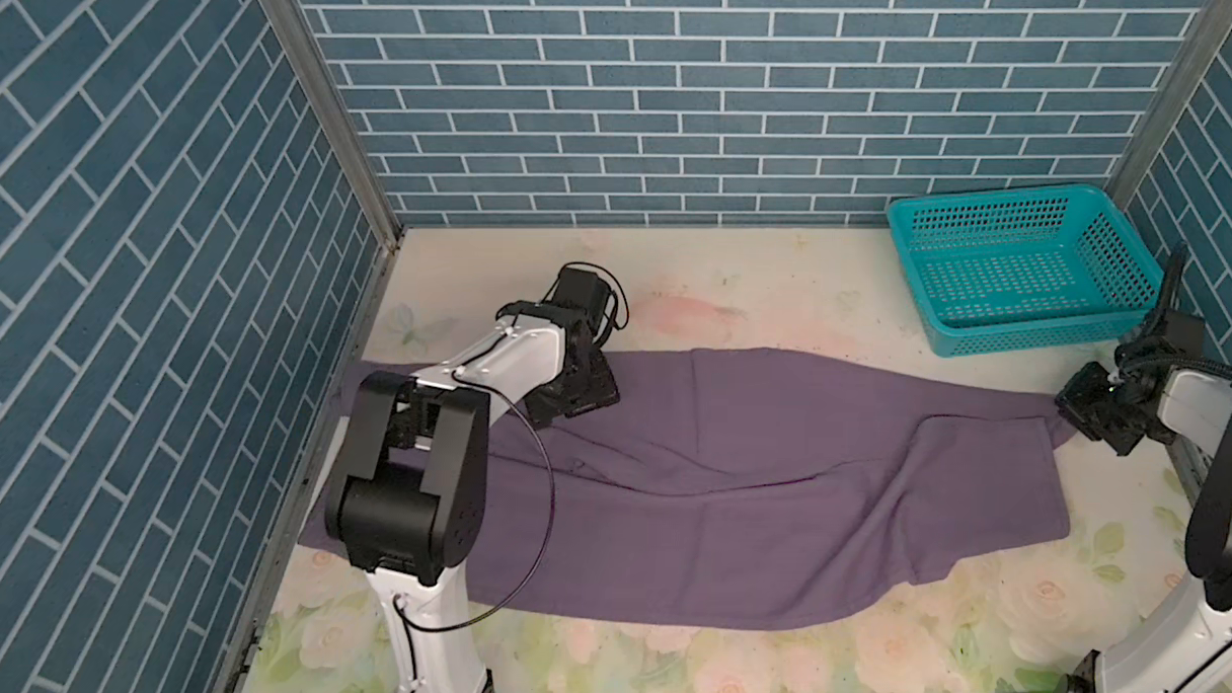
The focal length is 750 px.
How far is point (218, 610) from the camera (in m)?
0.846
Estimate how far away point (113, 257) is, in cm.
69.6
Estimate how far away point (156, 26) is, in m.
0.753
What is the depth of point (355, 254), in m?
1.188
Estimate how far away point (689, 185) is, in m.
1.208
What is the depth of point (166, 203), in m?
0.765
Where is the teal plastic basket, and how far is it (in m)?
(983, 270), 1.188 m
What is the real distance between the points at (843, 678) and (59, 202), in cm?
87.2
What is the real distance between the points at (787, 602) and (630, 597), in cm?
17.9
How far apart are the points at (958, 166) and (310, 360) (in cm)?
100.5
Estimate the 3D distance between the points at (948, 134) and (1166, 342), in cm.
46.9
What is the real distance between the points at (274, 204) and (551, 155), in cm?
38.4
